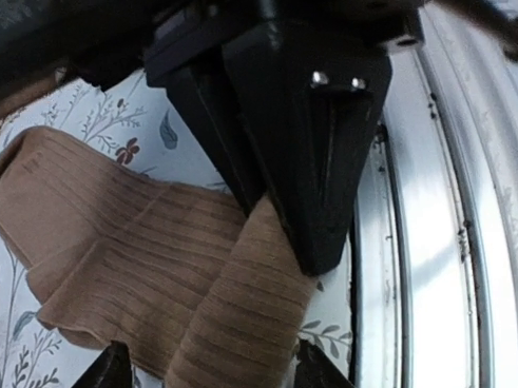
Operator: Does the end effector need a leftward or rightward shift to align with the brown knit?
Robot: Left
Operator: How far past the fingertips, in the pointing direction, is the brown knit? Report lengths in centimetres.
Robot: About 5.5 centimeters
